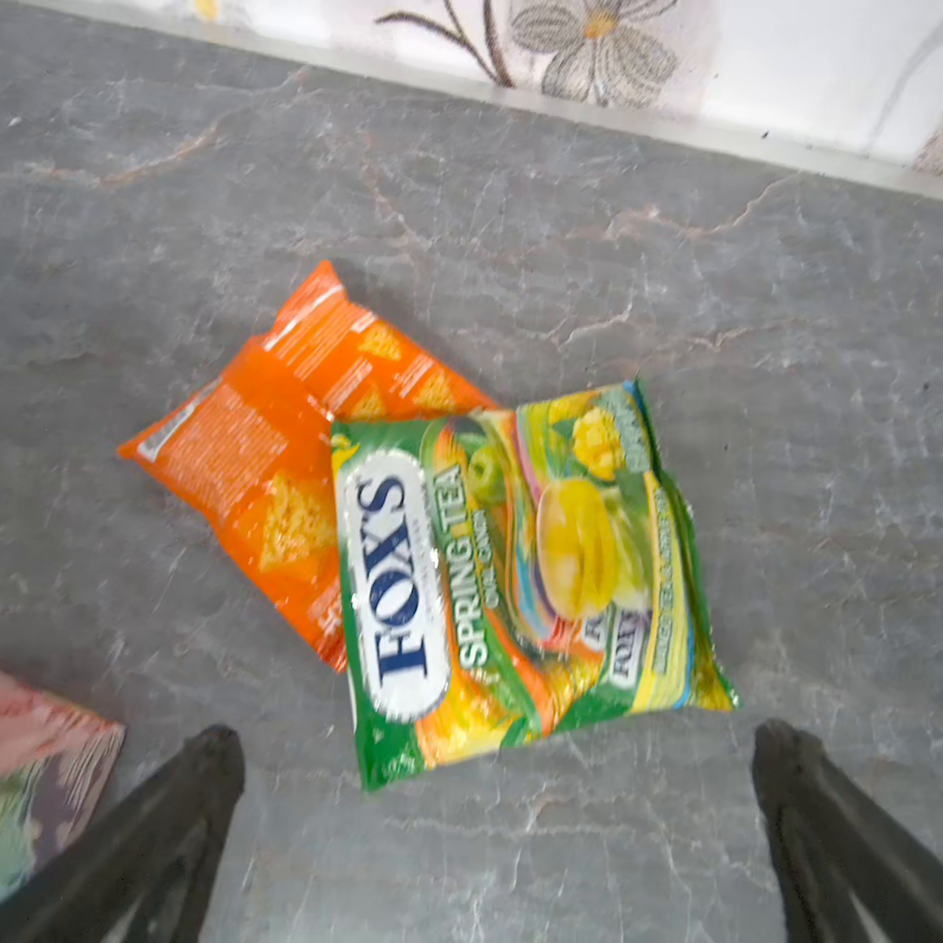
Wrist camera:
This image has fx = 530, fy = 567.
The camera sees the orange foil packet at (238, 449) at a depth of 9.3 inches.
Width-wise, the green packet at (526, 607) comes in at 5.8 inches.
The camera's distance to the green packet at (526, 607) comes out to 8.0 inches.
